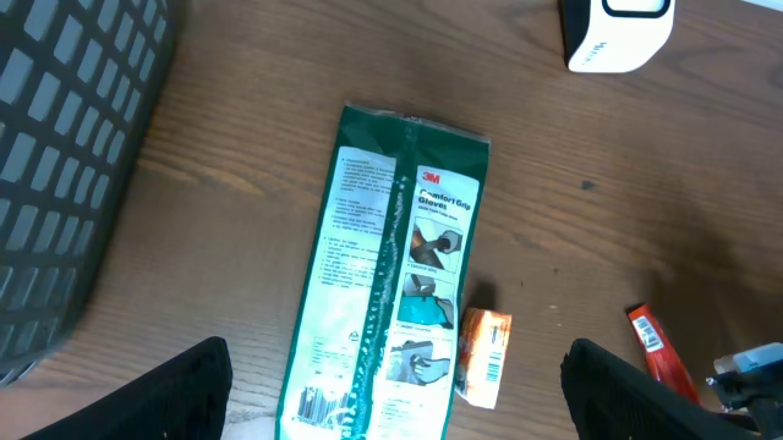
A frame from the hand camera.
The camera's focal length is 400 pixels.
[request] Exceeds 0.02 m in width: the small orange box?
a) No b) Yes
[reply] b) Yes
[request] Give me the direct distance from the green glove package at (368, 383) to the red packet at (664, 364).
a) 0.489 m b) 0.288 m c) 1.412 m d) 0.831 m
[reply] b) 0.288 m
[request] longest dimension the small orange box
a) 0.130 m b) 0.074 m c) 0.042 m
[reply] b) 0.074 m
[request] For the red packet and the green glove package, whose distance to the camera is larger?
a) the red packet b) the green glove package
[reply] a) the red packet
